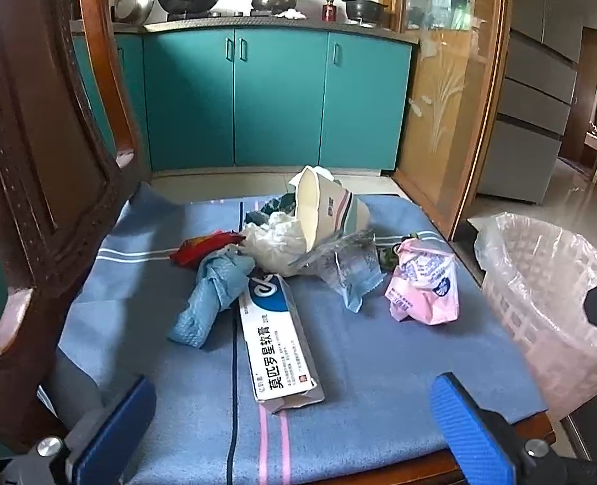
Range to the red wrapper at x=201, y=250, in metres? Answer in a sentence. It's roughly 0.313 m from the lens.
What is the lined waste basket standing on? the floor
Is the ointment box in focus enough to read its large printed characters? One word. yes
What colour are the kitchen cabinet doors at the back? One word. teal
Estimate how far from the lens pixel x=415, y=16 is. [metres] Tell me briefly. Roughly 1.399 m.
